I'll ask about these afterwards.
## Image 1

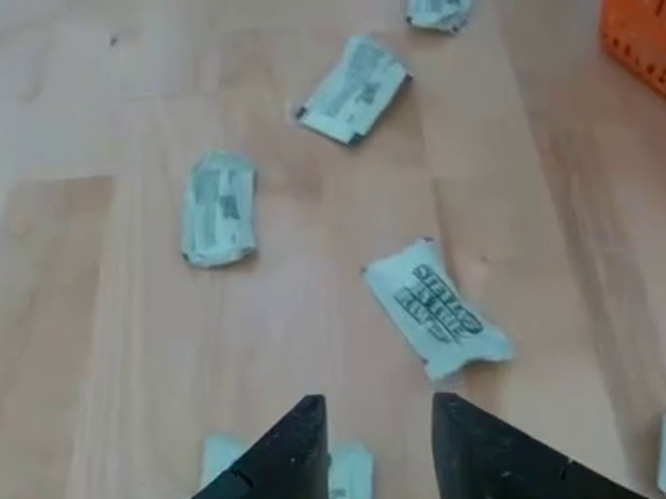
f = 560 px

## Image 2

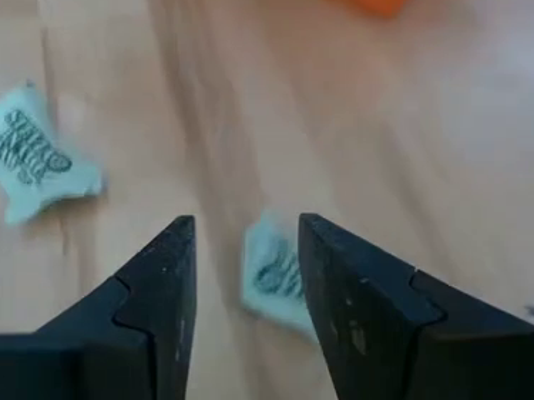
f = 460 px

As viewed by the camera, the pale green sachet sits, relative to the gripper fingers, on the left.
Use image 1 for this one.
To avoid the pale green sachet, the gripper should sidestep left.
